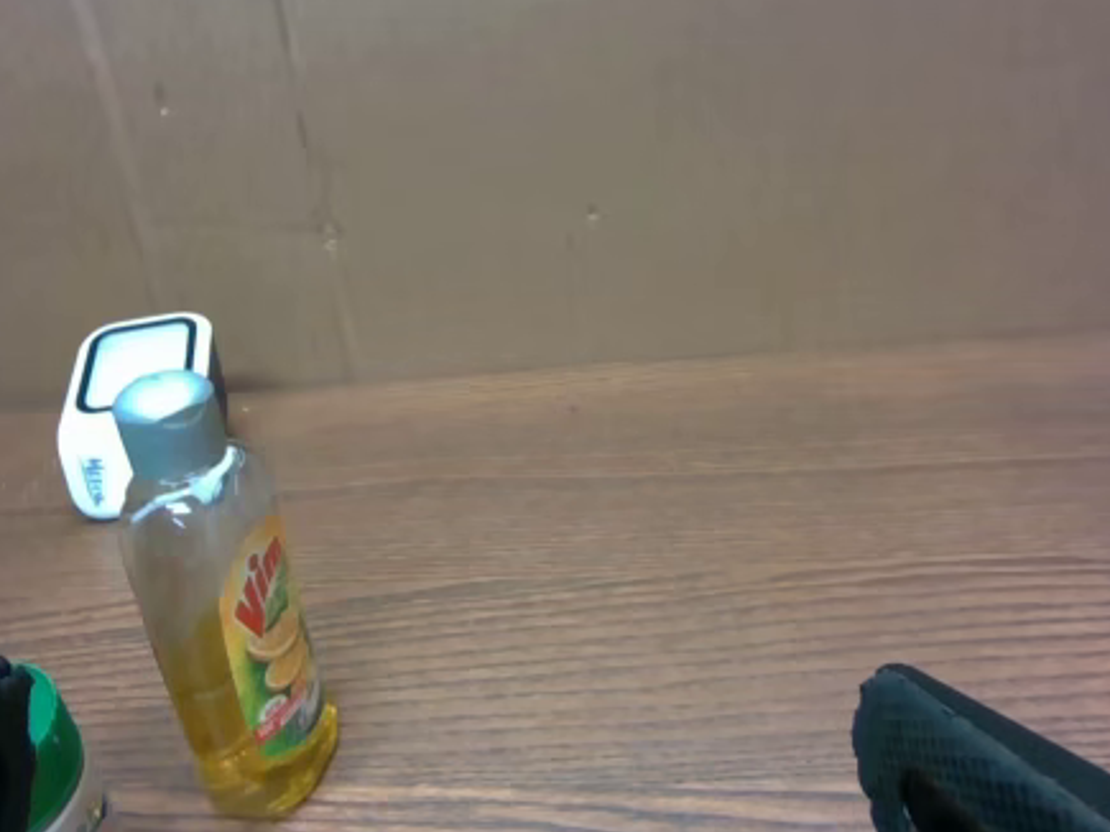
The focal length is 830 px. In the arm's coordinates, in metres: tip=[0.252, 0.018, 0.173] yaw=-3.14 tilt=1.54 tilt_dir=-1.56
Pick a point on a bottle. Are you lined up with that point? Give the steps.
Bottle: at (205, 552)
Where the gripper would land if it went straight down: below the picture
Error right in the picture ~ -0.093 m
Error up in the picture ~ 0.142 m
Picture right, in the arm's axes = (cos(yaw), sin(yaw)) = (cos(-3.14), sin(-3.14)) = (-1.000, -0.002)
Picture up, in the arm's axes = (-sin(yaw), cos(yaw)) = (0.002, -1.000)
Move = error right * picture right + error up * picture up = -0.093 * (-1.000, -0.002) + 0.142 * (0.002, -1.000) = (0.093, -0.142) m
Goal = tip + move = (0.252, 0.018) + (0.093, -0.142) = (0.345, -0.124) m
Length of the move = sqrt(0.093**2 + (-0.142)**2) = 0.170 m
Lined up (within 0.02 m)? 0.170 >= 0.02, so no
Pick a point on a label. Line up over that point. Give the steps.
Label: at (269, 641)
Where the gripper would land if it went straight down: below the picture
Error right in the picture ~ -0.082 m
Error up in the picture ~ 0.144 m
Picture right, in the arm's axes = (cos(yaw), sin(yaw)) = (cos(-3.14), sin(-3.14)) = (-1.000, -0.002)
Picture up, in the arm's axes = (-sin(yaw), cos(yaw)) = (0.002, -1.000)
Move = error right * picture right + error up * picture up = -0.082 * (-1.000, -0.002) + 0.144 * (0.002, -1.000) = (0.082, -0.144) m
Goal = tip + move = (0.252, 0.018) + (0.082, -0.144) = (0.334, -0.126) m
Length of the move = sqrt(0.082**2 + (-0.144)**2) = 0.166 m
Lined up before moving (within 0.02 m)? 0.166 >= 0.02, so no
